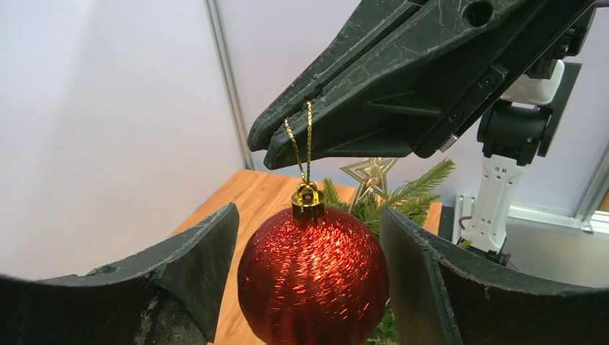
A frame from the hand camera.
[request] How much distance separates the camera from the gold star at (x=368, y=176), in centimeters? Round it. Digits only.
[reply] 31
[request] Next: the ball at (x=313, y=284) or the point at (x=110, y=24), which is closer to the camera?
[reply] ball at (x=313, y=284)
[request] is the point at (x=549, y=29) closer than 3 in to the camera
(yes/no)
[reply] No
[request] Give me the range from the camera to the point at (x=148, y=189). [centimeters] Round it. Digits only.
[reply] 81
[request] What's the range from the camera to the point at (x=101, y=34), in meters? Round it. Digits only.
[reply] 0.65
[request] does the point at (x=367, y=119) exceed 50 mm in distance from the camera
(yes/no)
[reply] Yes
